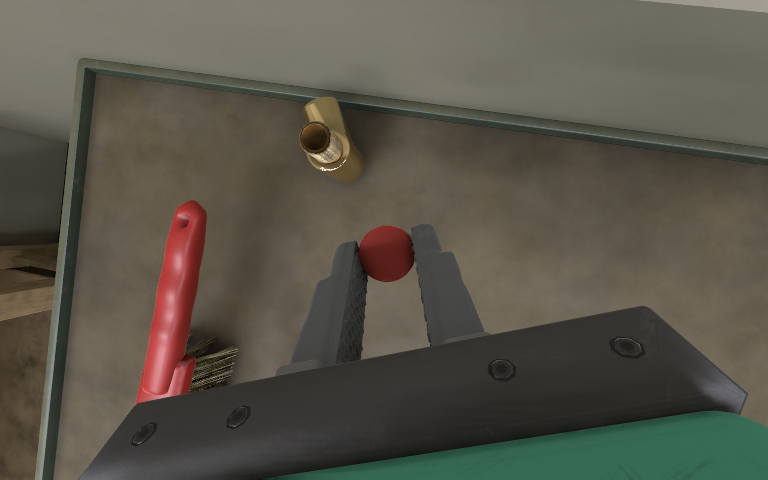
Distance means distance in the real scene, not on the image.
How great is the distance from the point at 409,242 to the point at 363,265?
23 millimetres

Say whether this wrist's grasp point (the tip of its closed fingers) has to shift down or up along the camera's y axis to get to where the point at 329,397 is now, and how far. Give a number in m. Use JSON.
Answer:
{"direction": "down", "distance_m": 0.024}

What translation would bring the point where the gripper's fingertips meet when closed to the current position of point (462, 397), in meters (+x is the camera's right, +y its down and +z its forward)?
(0.011, 0.021, -0.100)

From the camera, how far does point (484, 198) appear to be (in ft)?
0.879

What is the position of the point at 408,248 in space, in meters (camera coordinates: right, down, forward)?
(0.011, 0.004, 0.141)

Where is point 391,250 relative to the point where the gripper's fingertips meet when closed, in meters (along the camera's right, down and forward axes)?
(0.001, -0.001, -0.011)

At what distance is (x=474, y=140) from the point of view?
267 mm

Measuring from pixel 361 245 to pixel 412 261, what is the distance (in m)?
0.024

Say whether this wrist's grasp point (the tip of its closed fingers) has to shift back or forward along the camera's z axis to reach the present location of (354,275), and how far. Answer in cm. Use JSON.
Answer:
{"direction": "back", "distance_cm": 2.4}

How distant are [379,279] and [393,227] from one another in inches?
0.96

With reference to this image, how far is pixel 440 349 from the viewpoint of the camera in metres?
0.063

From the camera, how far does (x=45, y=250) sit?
1262mm

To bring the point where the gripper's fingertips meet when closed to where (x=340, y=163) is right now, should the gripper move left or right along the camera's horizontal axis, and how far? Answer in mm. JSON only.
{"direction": "left", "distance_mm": 32}

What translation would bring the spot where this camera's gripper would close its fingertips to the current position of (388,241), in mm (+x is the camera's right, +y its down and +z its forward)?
(0, -5, -11)

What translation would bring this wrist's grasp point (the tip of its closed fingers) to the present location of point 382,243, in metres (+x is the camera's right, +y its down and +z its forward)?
(-0.003, -0.004, -0.011)

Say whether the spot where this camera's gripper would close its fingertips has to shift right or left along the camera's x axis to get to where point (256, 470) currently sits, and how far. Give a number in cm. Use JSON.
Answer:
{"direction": "left", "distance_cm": 2.3}

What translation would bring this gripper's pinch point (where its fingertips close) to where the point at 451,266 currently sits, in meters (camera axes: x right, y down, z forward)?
(0.021, 0.004, -0.044)

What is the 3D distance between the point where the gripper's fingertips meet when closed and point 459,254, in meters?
0.135

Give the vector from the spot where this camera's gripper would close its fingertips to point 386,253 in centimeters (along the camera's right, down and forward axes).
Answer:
(-0.1, 0.1, -1.1)

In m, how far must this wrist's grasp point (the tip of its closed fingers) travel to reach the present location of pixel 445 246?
0.131
